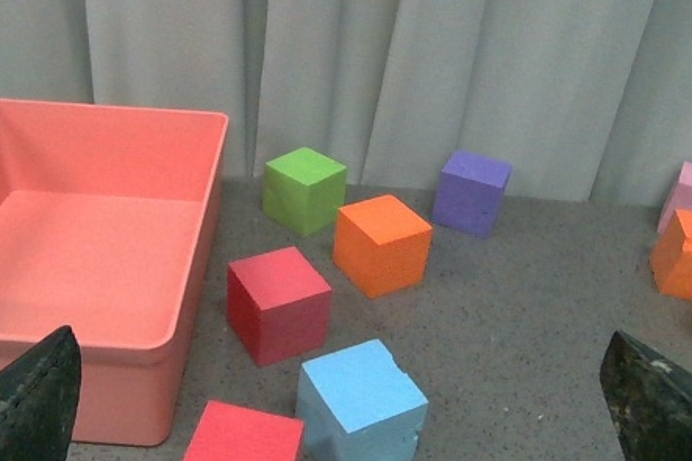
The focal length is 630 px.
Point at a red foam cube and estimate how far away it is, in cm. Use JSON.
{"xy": [277, 294], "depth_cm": 45.3}
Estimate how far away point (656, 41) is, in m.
0.634
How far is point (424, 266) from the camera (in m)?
0.562
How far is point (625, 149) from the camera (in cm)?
69.6
